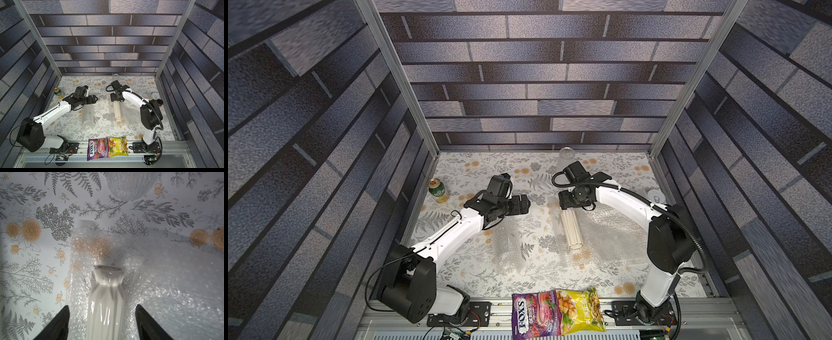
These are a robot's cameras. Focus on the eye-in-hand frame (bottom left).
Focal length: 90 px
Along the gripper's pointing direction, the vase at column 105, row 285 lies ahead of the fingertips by 0.044 metres.
